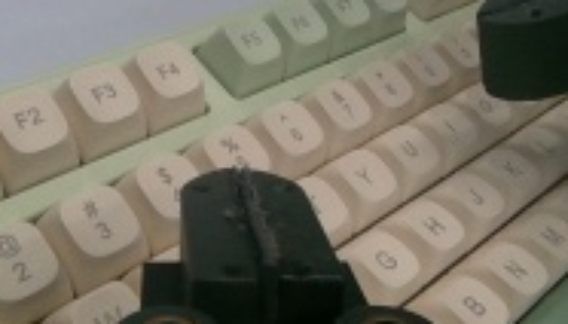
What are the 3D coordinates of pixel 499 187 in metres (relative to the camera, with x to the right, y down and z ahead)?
(0.054, 0.007, 0.182)

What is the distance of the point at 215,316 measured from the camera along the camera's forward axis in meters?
0.076

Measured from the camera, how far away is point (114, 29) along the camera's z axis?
0.225 metres

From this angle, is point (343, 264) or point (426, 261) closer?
point (343, 264)

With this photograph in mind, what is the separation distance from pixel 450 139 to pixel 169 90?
0.078 meters

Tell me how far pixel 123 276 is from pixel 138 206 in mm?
15

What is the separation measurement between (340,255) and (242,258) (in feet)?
0.237

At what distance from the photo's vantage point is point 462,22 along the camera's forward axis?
23.8 cm

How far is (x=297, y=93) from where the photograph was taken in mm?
183

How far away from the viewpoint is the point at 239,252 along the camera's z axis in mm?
81

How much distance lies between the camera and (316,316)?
0.077 metres

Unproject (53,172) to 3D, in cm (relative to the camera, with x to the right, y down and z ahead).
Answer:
(-4.9, 0.2, 13.6)

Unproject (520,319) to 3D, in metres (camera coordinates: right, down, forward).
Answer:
(0.054, 0.037, 0.163)

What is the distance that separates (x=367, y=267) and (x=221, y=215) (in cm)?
6.8

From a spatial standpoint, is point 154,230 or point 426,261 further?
point 426,261

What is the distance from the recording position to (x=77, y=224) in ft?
0.404

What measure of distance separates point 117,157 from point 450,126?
0.094 meters

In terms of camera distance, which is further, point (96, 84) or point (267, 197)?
point (96, 84)

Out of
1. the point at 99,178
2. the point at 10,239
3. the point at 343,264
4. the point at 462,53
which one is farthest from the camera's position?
the point at 462,53

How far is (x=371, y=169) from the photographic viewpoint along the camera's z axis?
16.8 centimetres

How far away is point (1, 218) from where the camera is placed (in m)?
0.125

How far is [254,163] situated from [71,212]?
0.045 m

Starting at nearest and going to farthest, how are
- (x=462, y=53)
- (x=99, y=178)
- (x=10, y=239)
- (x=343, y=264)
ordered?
1. (x=343, y=264)
2. (x=10, y=239)
3. (x=99, y=178)
4. (x=462, y=53)
